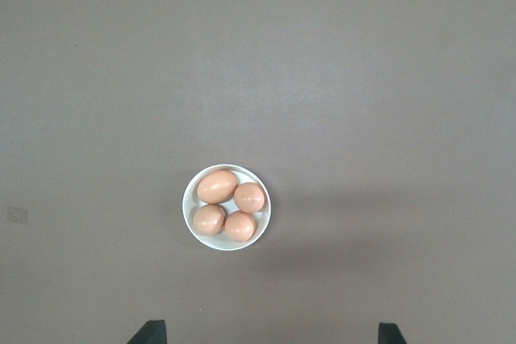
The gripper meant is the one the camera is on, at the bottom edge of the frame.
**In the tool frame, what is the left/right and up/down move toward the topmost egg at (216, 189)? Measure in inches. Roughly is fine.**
4 inches left and 1 inch up.

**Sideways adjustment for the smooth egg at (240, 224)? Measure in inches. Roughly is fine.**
Maybe 3 inches left.

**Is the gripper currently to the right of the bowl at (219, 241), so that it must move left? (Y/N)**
Y

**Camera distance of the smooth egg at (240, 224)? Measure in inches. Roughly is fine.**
Approximately 19 inches.

